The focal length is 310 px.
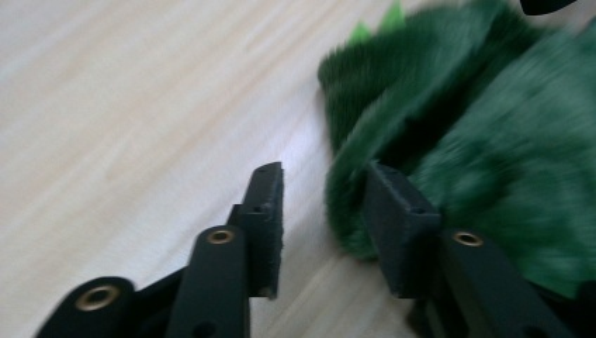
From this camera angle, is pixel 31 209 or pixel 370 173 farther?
pixel 31 209

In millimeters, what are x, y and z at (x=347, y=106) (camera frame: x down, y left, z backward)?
(-26, -21, -128)

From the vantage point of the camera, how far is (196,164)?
14.9cm

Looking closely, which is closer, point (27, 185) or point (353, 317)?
point (353, 317)

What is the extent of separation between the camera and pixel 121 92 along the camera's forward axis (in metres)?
0.167

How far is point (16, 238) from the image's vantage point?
0.136 metres

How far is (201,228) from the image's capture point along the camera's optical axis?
0.137m

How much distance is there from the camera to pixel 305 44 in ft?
0.583

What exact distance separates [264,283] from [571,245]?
0.086 meters

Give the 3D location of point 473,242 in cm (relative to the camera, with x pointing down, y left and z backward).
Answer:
(1.6, -3.9, -6.7)

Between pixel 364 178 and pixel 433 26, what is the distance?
71 millimetres

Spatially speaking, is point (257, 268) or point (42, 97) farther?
point (42, 97)

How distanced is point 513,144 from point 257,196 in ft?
0.267

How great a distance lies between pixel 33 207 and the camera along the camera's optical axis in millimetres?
142

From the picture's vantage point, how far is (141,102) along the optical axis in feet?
0.538

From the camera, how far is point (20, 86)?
170mm

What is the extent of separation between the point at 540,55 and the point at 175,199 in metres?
0.157

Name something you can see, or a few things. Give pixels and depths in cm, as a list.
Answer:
- cloth [492, 141]: 9.7 cm
